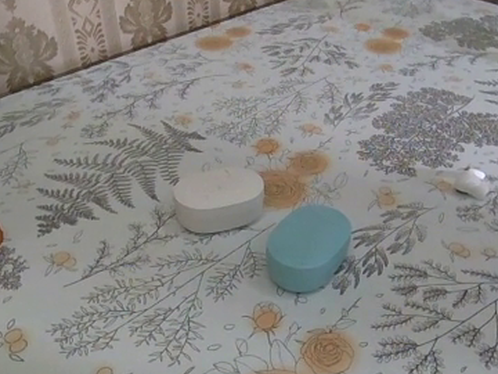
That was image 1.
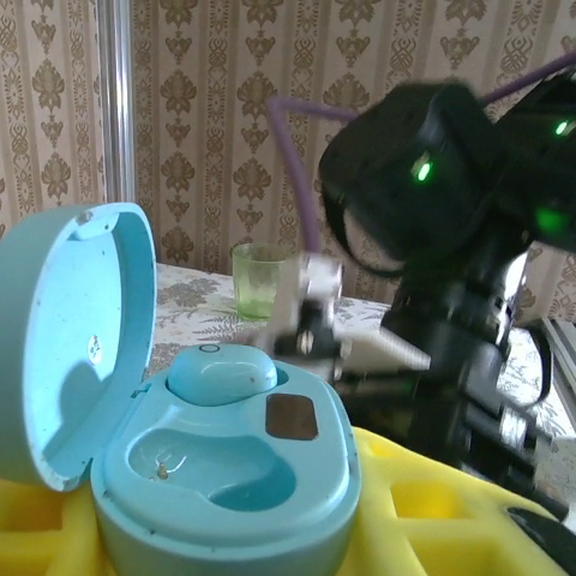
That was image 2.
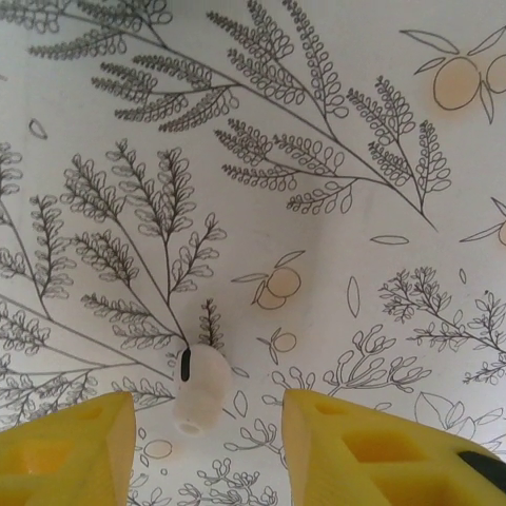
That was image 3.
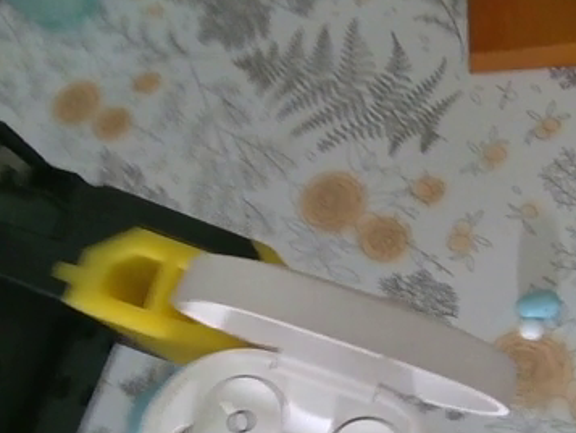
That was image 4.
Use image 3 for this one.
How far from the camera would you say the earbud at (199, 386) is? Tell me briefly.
11.2 centimeters from the camera.
